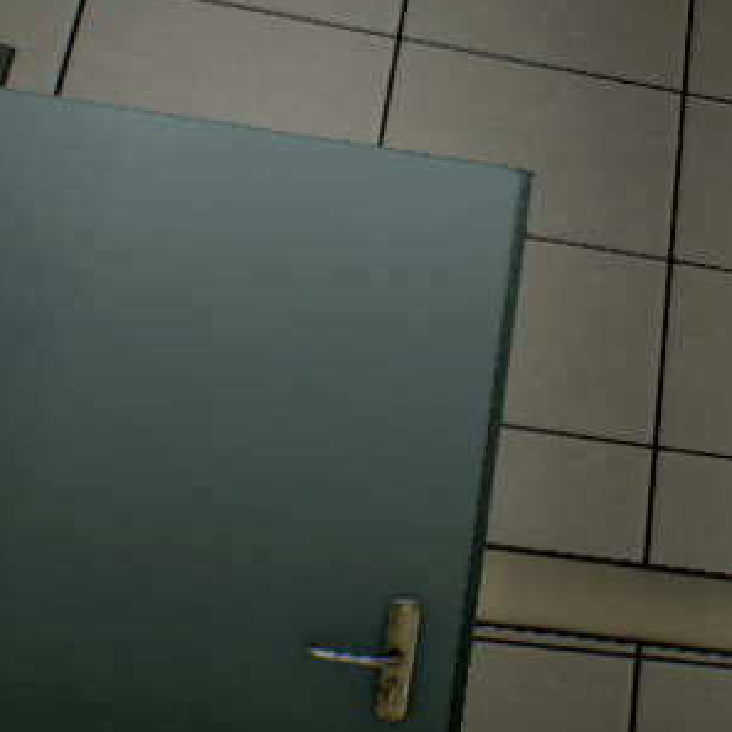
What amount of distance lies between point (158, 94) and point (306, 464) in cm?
101

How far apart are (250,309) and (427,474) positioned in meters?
0.54

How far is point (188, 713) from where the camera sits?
1.78m

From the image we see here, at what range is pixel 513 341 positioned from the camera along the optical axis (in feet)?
6.55

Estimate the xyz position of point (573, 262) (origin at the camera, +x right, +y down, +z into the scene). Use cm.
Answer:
(55, -28, 201)

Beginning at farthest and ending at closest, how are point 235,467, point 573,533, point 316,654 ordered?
point 573,533
point 235,467
point 316,654

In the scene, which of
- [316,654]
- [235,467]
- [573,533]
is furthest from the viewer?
[573,533]

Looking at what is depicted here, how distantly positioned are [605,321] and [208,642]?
1.16m

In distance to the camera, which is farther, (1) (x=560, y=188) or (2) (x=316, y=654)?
(1) (x=560, y=188)

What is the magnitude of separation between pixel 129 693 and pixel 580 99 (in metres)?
1.73

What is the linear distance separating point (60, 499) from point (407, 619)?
0.77m

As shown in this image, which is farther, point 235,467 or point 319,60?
point 319,60

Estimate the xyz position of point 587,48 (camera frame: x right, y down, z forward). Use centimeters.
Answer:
(62, -89, 203)

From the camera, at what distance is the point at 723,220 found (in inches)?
79.4

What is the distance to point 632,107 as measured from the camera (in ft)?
6.64

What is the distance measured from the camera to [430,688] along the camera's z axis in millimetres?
1749

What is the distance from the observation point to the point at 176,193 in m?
1.85

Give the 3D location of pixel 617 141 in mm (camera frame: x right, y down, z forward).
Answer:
(690, -614, 2020)

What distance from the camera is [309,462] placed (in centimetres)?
179

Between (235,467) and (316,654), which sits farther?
(235,467)

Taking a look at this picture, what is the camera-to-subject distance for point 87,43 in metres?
2.01

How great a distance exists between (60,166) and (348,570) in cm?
111

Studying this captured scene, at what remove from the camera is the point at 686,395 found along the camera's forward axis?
1996 mm
